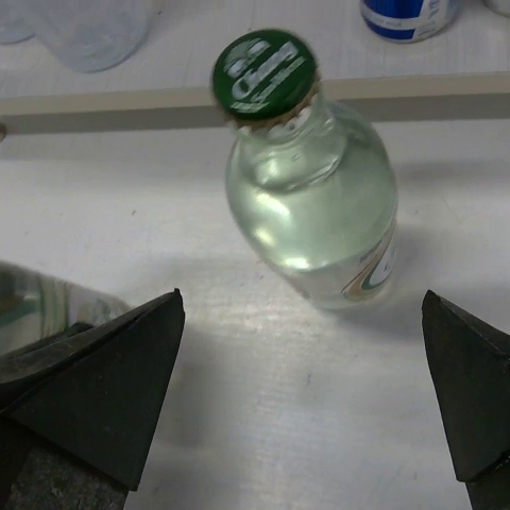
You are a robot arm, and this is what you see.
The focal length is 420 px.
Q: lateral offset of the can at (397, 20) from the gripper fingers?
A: right: 4.5 cm
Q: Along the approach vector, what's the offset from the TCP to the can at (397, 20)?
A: roughly 13.9 cm
